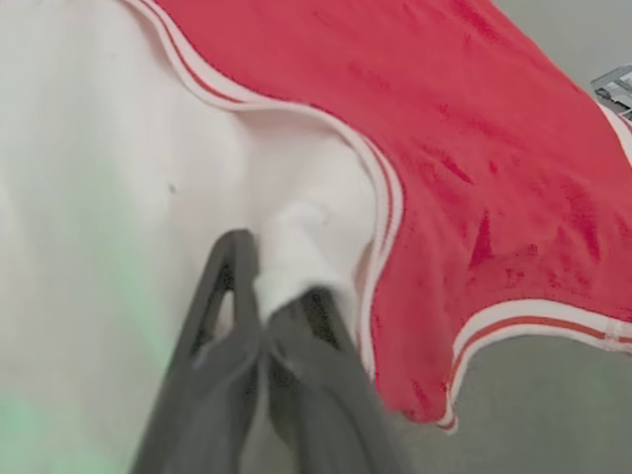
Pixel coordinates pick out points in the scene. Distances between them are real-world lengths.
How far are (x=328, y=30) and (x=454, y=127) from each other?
8.0cm

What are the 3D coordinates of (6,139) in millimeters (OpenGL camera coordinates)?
(-71, 22, -147)

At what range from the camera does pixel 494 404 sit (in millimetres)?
314

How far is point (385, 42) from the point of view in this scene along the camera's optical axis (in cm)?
30.2

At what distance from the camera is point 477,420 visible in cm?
30.0

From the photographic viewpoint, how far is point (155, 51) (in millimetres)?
174

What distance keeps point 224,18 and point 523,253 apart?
0.169 metres

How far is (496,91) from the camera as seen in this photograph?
353mm

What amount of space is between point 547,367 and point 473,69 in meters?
0.158

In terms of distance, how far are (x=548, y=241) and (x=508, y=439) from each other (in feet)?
0.293

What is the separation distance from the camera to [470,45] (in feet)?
1.189

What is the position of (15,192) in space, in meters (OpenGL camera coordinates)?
(-0.067, 0.010, -0.145)

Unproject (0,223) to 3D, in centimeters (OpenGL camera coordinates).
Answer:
(-6.9, 0.3, -14.3)

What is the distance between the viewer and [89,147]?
15.1 centimetres

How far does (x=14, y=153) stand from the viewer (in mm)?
147

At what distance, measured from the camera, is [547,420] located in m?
0.343
